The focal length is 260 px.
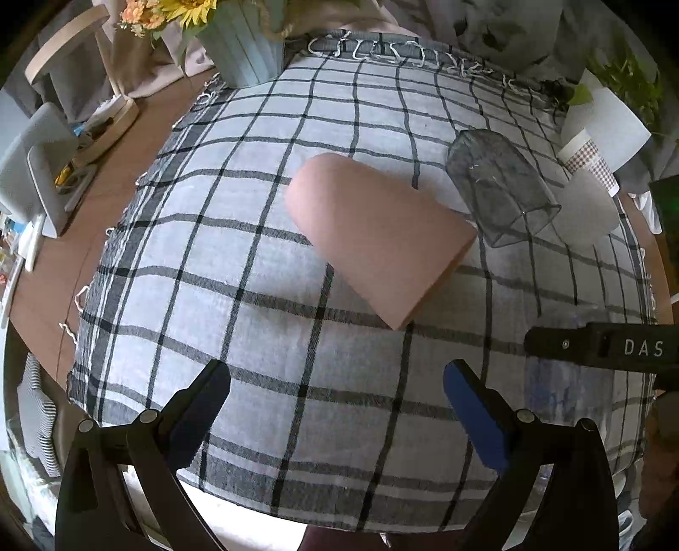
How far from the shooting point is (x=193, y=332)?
16.9 centimetres

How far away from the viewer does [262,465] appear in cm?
13.7

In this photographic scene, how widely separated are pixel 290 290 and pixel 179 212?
13.9 centimetres

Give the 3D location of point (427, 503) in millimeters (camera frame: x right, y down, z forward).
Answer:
(61, 147, 123)

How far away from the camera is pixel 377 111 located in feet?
0.82

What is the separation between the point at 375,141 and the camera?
0.752ft

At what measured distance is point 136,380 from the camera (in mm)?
155

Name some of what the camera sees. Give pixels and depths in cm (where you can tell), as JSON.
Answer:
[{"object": "white plant pot", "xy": [607, 123]}, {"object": "cloth", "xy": [254, 296], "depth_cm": 17.7}, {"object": "pink cup", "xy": [377, 237], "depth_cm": 12.2}]

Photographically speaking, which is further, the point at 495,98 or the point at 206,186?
the point at 495,98

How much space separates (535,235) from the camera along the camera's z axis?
19.2 centimetres

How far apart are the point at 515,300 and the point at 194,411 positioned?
0.22 meters

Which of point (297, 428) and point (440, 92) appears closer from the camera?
point (297, 428)

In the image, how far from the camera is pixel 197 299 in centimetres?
17.7

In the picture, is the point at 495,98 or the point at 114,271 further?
the point at 495,98

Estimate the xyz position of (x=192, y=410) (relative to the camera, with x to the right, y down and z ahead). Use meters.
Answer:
(-0.049, 0.042, 0.071)

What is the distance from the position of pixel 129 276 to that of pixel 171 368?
0.10 meters

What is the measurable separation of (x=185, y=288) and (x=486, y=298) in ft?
0.76

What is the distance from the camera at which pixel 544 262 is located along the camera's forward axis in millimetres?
182
